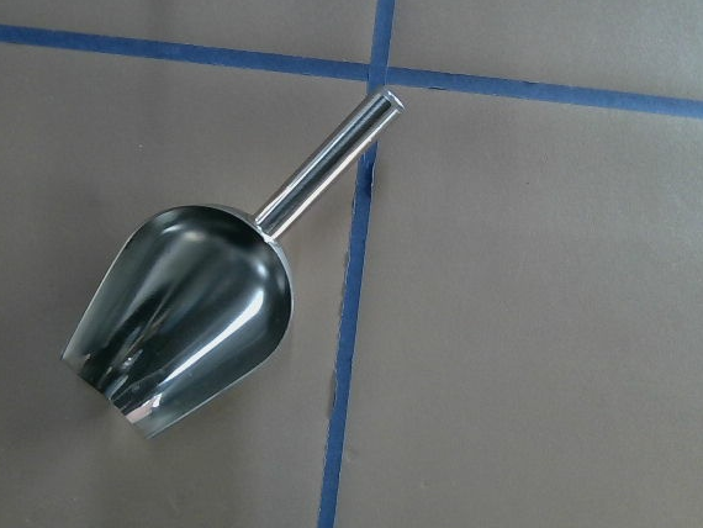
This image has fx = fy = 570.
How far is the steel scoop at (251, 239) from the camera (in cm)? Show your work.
Actual span ≈ 23.5 cm
Edges: (107, 399), (388, 88)
Apparent span = √((388 - 107)² + (399 - 88)²) = 419 px
Distance from the camera = focal length · actual span / apparent span = 570 · 23.5 / 419 = 32.0 cm
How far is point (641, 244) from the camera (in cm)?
34.2
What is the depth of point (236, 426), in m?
0.35
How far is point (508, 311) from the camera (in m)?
0.34
